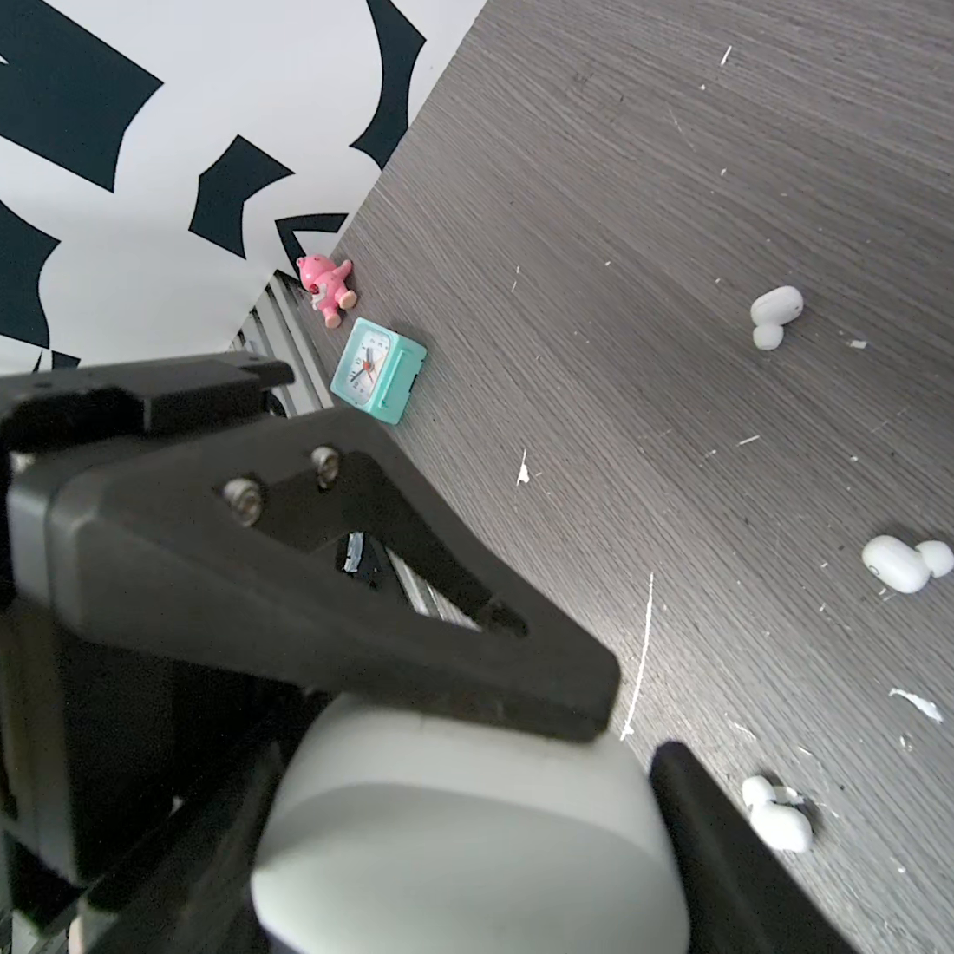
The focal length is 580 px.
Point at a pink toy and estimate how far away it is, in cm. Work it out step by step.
Position in the image: (328, 287)
Opposite edges: (324, 256), (332, 328)
Apparent size = sqrt((332 - 324)^2 + (328 - 256)^2) = 72 px
Physical size ≈ 6.0 cm
Depth = focal length * physical size / apparent size = 580 * 6.0 / 72 = 48.3 cm
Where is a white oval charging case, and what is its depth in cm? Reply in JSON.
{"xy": [467, 842], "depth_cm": 7.1}
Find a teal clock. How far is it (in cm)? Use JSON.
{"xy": [380, 371], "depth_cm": 42.3}
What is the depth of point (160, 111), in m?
0.487
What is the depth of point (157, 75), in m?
0.471
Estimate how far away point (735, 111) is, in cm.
31.4
